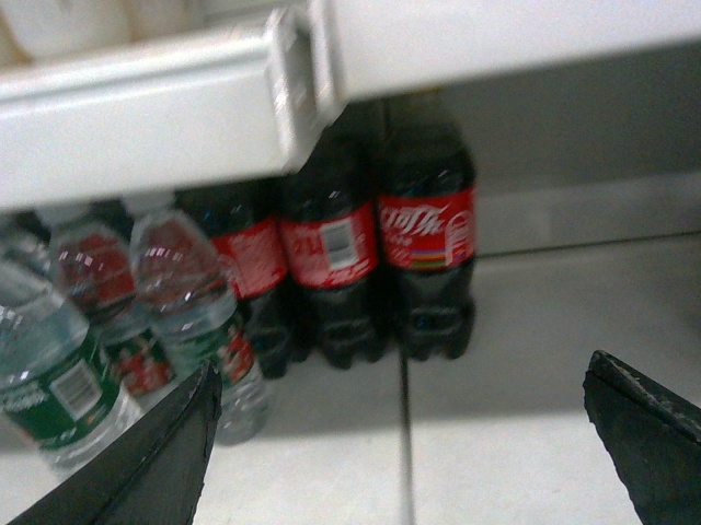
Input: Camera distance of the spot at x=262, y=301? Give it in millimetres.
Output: 354 mm
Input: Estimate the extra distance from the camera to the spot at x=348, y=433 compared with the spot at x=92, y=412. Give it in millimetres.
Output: 78 mm
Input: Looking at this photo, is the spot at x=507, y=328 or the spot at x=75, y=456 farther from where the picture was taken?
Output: the spot at x=507, y=328
